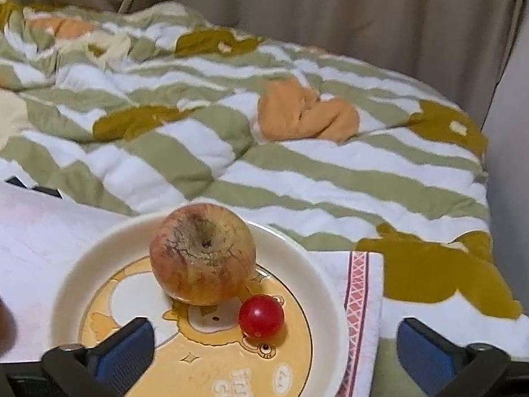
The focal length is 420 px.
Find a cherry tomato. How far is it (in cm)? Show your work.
Position in the image: (261, 315)
Endpoints: (238, 317), (284, 317)
Size in the image = 284 − 238 = 46 px
Real size ≈ 3.0 cm
Distance from the camera = focal length × real size / size in the image = 420 × 3.0 / 46 = 27.4 cm
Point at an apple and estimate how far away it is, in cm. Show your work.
Position in the image: (202, 249)
Endpoints: (171, 297), (233, 212)
Size in the image = √((233 − 171)² + (297 − 212)²) = 105 px
Real size ≈ 7.1 cm
Distance from the camera = focal length × real size / size in the image = 420 × 7.1 / 105 = 28.4 cm
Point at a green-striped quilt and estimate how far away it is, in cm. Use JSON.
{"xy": [129, 114], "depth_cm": 77.2}
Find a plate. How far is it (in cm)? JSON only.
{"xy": [211, 382], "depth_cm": 26.0}
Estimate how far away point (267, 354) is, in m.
0.280
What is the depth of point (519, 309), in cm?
45.1
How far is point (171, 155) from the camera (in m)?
0.666
